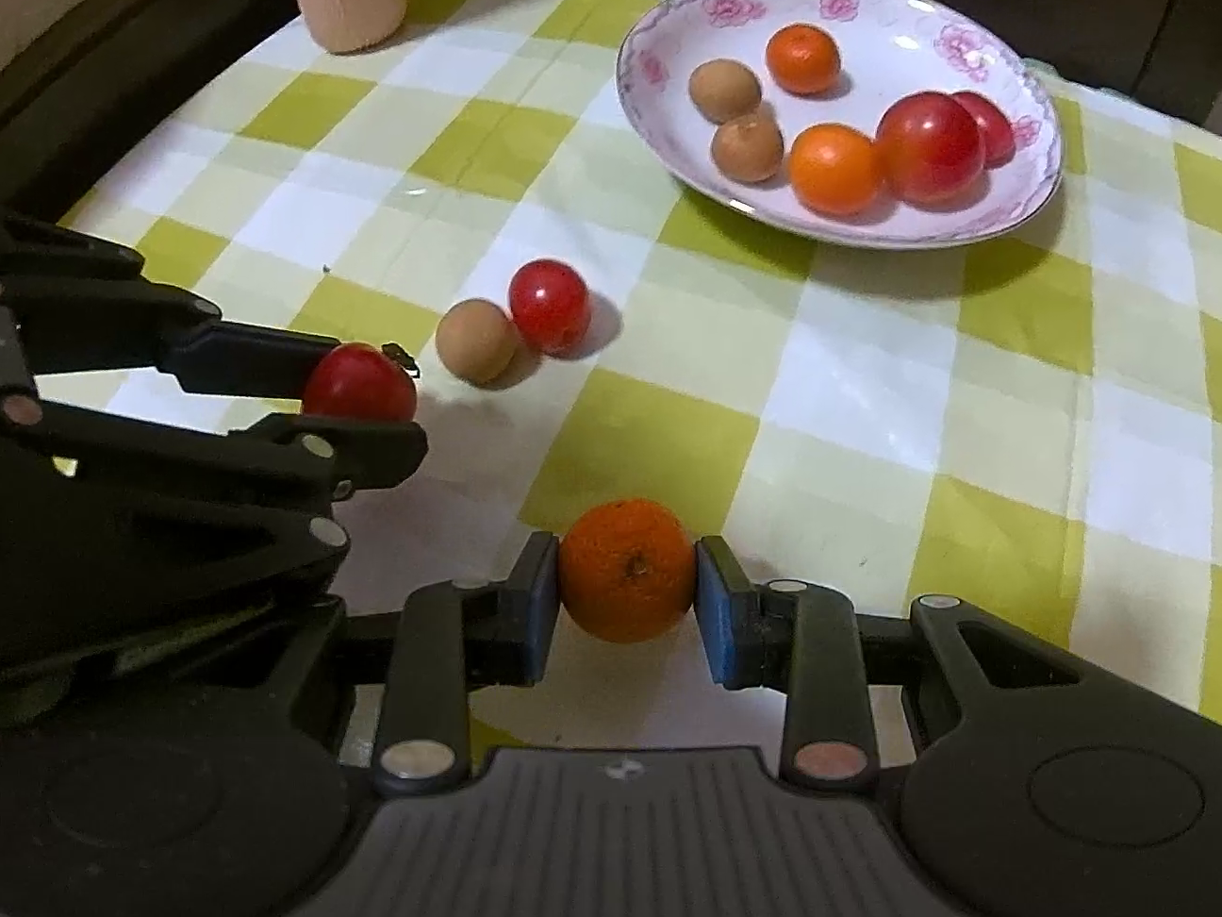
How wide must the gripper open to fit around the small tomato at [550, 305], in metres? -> ~0.026 m
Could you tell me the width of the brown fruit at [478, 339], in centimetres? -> ~2.6 cm
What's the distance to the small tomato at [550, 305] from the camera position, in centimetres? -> ~21.3 cm
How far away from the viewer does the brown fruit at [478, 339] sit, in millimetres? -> ~210 mm
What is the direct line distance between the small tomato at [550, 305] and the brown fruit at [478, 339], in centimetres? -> ~2.4 cm
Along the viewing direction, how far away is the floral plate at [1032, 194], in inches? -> ~8.4 in
